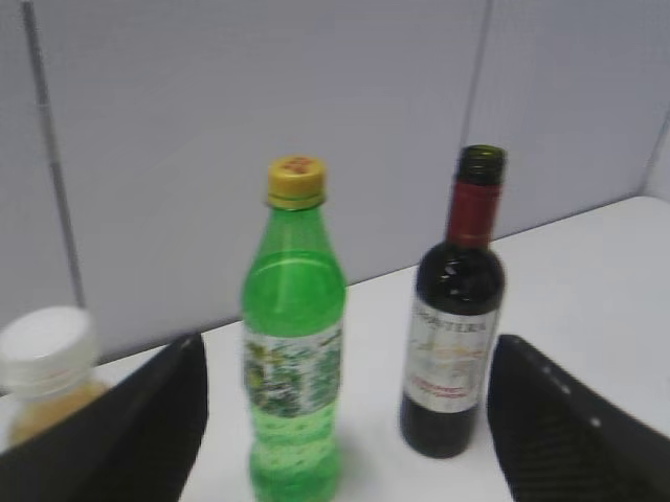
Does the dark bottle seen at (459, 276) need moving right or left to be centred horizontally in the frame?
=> left
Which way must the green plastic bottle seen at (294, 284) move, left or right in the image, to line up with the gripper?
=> right
